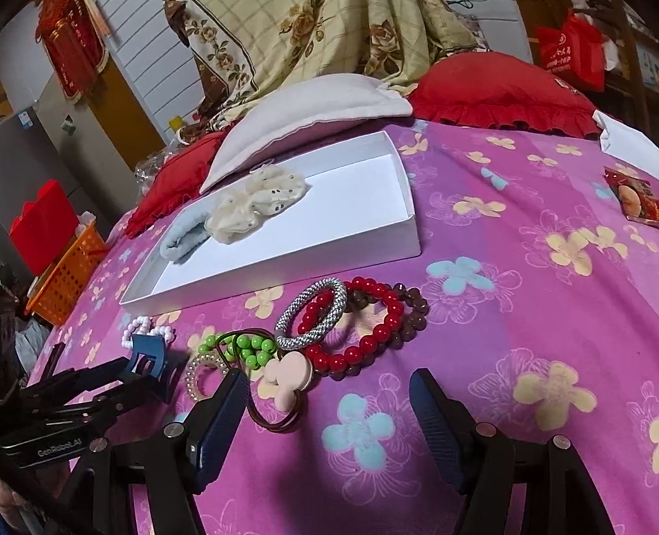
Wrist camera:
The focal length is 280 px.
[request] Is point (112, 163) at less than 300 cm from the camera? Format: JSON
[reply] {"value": true}
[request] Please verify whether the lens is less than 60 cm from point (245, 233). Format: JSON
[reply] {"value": true}
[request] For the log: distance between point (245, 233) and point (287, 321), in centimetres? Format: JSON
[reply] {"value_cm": 16.7}
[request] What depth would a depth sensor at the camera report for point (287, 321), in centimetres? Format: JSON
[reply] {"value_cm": 18.0}
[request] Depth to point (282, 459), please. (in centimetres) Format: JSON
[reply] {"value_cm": 12.0}
